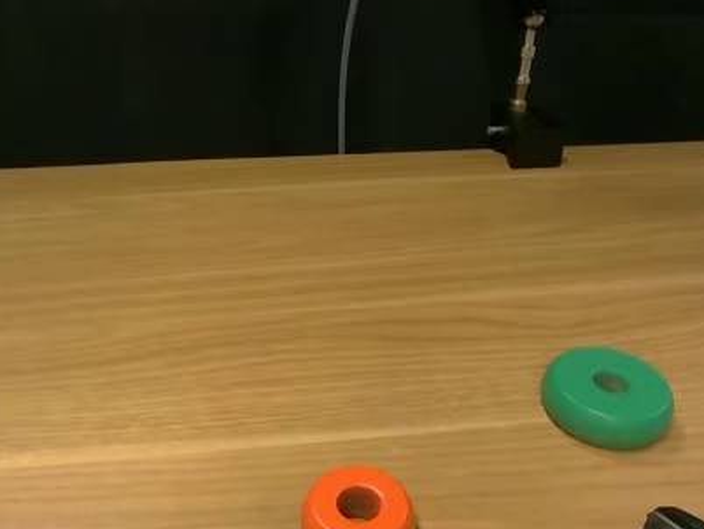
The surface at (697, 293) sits forty-four centimetres from the camera.
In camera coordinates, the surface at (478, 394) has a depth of thirty-four centimetres.
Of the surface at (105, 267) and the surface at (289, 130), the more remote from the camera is the surface at (289, 130).
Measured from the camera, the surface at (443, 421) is thirty-three centimetres away.
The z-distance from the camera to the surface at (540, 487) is twenty-nine centimetres.
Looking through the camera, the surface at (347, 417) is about thirty-two centimetres away.
